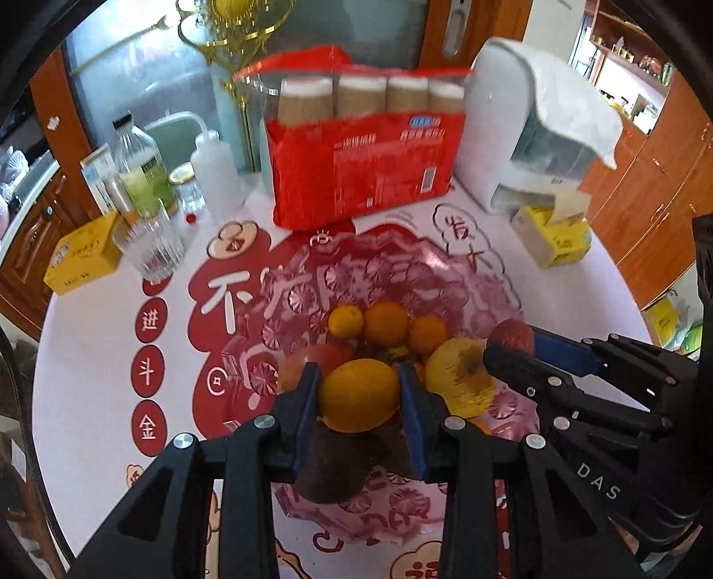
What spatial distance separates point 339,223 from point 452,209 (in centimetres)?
18.6

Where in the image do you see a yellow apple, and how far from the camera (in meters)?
(461,376), 0.192 meters

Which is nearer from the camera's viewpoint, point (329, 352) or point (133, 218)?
point (329, 352)

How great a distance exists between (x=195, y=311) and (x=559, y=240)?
512 mm

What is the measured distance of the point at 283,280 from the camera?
0.784 feet

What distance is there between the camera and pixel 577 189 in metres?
0.303

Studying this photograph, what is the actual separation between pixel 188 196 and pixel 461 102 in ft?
1.396

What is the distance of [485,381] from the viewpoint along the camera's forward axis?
192 millimetres

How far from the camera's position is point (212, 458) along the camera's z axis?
6.3 centimetres

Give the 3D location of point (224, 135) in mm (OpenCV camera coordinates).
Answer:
(-224, -288, 370)

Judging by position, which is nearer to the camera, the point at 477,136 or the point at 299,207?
the point at 299,207

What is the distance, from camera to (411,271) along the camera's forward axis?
10.91 inches

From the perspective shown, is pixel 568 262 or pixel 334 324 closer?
pixel 334 324

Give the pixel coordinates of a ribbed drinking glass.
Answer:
[149,244]

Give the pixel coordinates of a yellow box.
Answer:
(82, 254)

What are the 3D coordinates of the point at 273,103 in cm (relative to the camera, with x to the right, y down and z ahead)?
(-8.1, -19.8, 21.2)

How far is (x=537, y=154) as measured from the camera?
298 mm

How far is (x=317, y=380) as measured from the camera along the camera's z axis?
0.106 meters

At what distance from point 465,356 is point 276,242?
0.266m

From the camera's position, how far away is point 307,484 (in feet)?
0.455
